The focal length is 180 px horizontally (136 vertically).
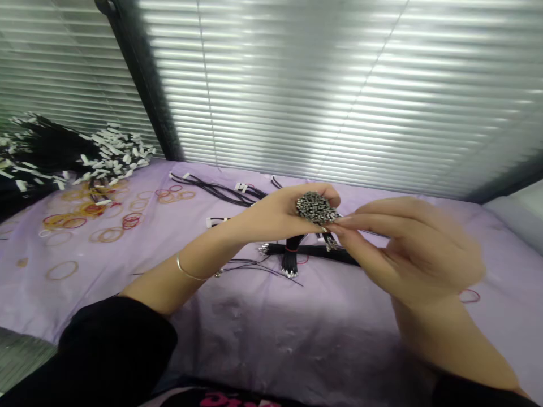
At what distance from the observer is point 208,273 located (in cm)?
19.7

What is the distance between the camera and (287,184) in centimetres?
58.8

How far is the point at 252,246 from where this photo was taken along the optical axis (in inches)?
14.80

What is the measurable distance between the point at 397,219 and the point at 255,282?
28.7 centimetres

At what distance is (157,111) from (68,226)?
45.5 cm

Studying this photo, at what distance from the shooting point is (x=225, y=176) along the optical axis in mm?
565

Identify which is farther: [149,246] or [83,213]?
[83,213]

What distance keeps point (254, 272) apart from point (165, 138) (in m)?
0.59

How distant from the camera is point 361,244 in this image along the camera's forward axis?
0.443ft

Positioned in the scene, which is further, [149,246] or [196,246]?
[149,246]

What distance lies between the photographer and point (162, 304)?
0.19 meters

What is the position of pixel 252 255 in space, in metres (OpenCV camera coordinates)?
(-0.039, 0.140, 0.356)

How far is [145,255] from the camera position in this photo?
12.81 inches

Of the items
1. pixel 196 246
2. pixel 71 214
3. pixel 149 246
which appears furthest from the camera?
pixel 71 214

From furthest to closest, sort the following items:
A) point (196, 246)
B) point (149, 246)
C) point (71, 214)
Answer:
point (71, 214) → point (149, 246) → point (196, 246)

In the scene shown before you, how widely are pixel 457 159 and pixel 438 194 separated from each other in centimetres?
18.6

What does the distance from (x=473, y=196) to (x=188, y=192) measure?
0.94m

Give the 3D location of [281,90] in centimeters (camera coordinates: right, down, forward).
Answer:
(2.3, -37.5, 44.6)

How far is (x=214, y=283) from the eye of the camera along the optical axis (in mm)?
304

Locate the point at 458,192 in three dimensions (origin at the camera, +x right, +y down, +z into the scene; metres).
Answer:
(0.623, -0.050, 0.662)

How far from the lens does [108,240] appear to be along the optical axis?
34.0cm

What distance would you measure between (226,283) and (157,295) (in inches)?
5.32

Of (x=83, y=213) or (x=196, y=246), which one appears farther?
(x=83, y=213)
